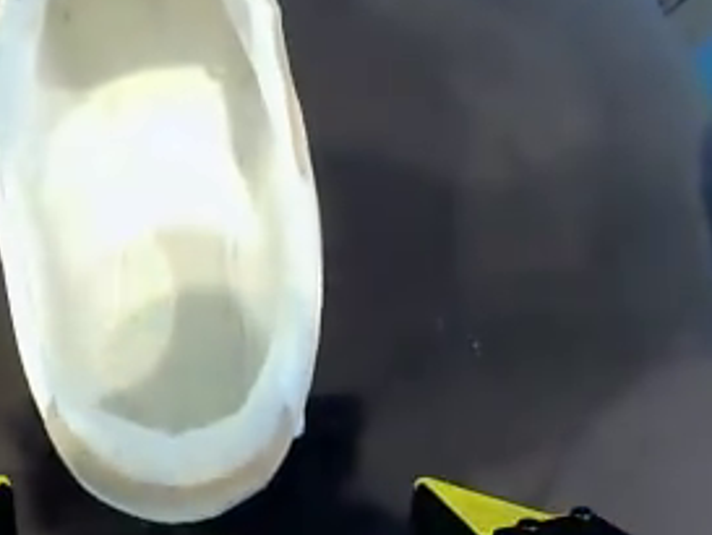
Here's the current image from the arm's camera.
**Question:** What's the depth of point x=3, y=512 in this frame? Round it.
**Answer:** 8 cm

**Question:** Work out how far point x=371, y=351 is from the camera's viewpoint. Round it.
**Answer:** 23 cm

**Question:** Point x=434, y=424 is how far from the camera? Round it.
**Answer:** 24 cm

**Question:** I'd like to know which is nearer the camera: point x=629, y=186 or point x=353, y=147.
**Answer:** Point x=353, y=147

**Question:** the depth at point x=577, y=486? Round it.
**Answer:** 25 cm

